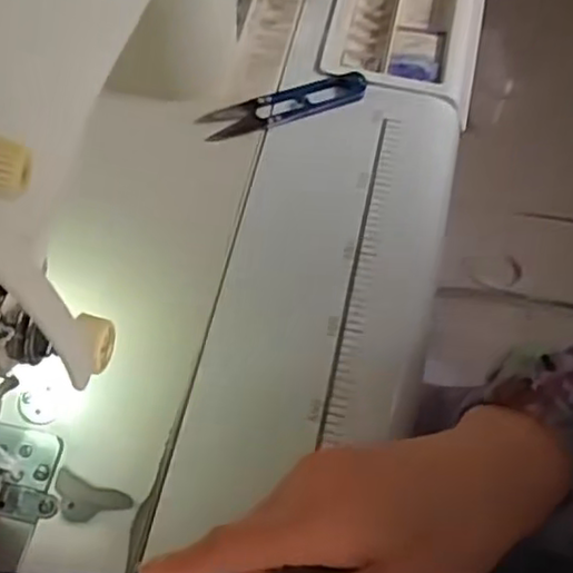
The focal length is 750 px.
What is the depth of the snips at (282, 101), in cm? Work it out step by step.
Edges: (208, 135), (367, 84)
True size ≈ 10.4 cm
Size in pixels = √((367 − 208)² + (135 − 84)²) = 167 px
Depth = focal length × true size ÷ size in pixels = 750 × 10.4 ÷ 167 = 46.7 cm
